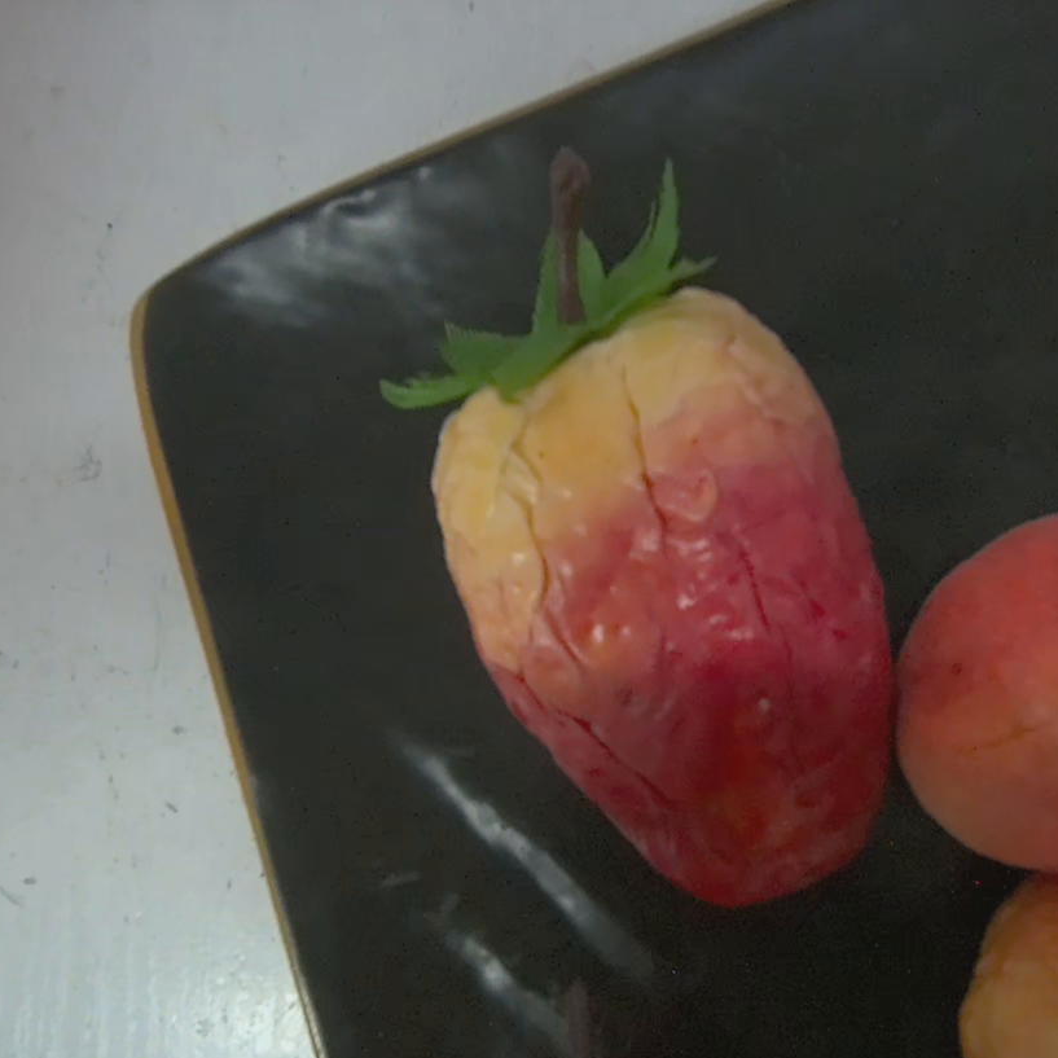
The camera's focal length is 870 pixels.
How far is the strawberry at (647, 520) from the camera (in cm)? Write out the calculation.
Real span ≈ 8.3 cm
Opposite edges: (547, 242), (783, 894)
Apparent span = √((783 − 547)² + (894 − 242)²) = 693 px
Distance = focal length × real span / apparent span = 870 × 8.3 / 693 = 10.4 cm
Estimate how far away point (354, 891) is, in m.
0.137
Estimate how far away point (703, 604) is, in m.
0.095
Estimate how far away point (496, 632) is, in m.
0.103
